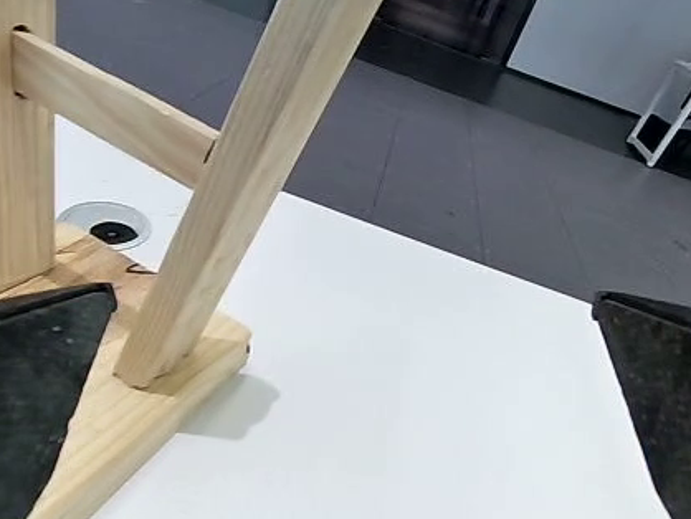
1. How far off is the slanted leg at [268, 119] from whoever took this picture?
roughly 18 centimeters
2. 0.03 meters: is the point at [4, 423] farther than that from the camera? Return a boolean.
true
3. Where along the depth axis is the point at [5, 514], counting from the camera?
roughly 7 centimeters
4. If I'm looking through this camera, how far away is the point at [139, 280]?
roughly 30 centimeters
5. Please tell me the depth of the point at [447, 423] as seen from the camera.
roughly 30 centimeters
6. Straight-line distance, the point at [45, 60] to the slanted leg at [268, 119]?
roughly 11 centimeters
